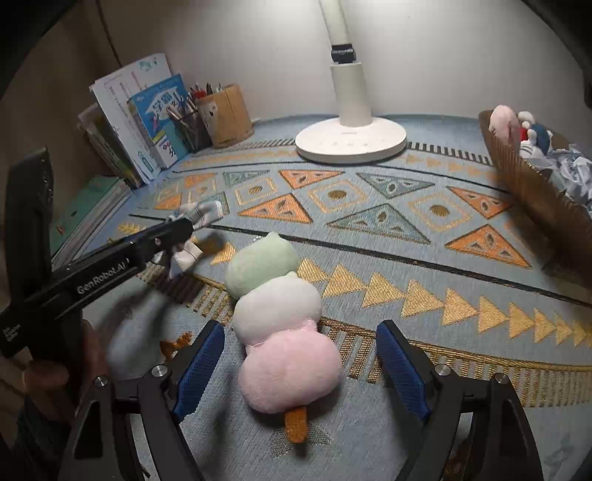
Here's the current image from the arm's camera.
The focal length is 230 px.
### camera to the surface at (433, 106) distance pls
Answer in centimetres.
25.2

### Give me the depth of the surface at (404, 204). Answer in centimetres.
18.5

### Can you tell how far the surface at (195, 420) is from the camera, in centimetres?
11.0

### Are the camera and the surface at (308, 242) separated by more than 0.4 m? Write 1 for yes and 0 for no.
0

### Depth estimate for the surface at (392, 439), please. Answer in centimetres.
8.4

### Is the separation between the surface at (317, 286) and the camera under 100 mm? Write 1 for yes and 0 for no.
0

